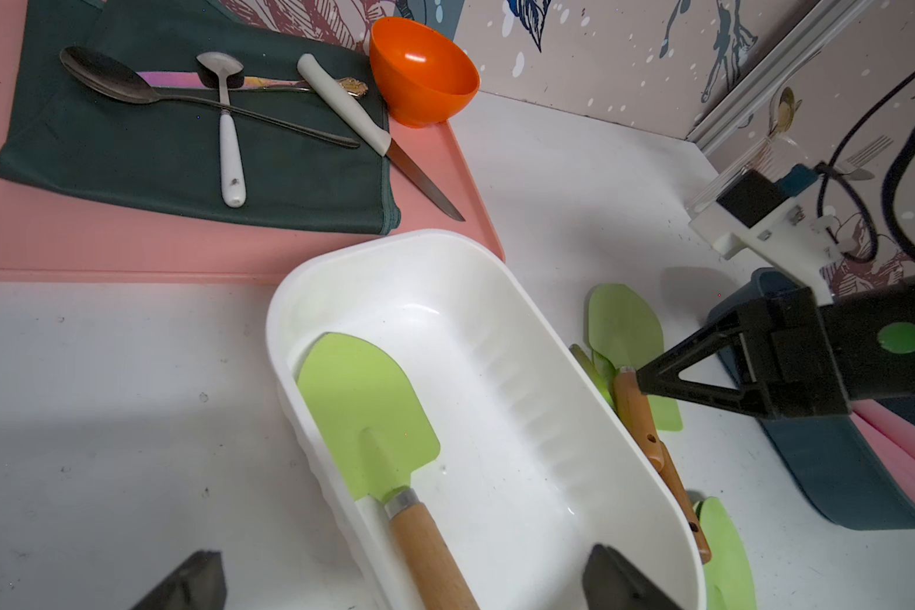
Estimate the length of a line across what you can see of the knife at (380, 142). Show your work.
Real size ≈ 19.9 cm
Edges: (299, 58), (458, 221)
Size in the image = √((458 - 299)² + (221 - 58)²) = 228 px
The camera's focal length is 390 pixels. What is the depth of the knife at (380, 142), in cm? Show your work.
Distance from the camera = focal length · real size / size in the image = 390 · 19.9 / 228 = 34.0 cm
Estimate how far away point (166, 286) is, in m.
0.238
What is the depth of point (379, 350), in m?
0.256
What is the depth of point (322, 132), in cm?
34.0
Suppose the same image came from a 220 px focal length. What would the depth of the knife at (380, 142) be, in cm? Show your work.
Distance from the camera = focal length · real size / size in the image = 220 · 19.9 / 228 = 19.2 cm
